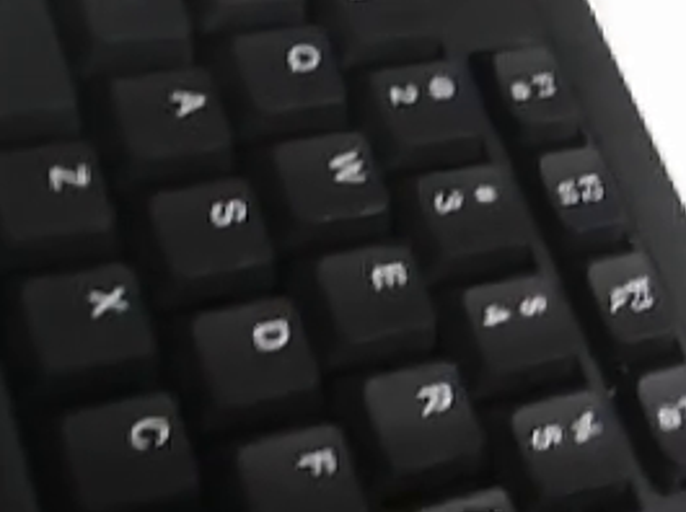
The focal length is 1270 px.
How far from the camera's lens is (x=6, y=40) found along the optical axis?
18.0cm

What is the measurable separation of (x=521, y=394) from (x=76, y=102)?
0.074 metres

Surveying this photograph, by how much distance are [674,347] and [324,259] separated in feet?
0.180

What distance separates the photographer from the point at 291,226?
178 mm

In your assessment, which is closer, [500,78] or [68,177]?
[68,177]

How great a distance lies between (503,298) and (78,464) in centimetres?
6.3

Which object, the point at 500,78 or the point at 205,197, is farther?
the point at 500,78

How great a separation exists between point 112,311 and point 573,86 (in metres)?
0.085

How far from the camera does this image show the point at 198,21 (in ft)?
0.630

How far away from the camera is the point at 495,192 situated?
0.189 meters

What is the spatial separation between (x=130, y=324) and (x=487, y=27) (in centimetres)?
8.0

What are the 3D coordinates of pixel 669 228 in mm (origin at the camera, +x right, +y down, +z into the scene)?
(51, -4, 197)

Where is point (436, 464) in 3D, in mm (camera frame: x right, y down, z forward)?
(12, 27, 167)

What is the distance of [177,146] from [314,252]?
0.024 metres

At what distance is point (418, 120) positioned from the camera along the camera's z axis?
19.1 cm

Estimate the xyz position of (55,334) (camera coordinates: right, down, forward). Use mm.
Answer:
(-36, 10, 162)

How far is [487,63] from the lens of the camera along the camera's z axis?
20.0 centimetres

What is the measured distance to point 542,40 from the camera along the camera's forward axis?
0.209 meters

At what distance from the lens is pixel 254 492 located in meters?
0.159

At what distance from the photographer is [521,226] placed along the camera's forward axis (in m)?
0.188
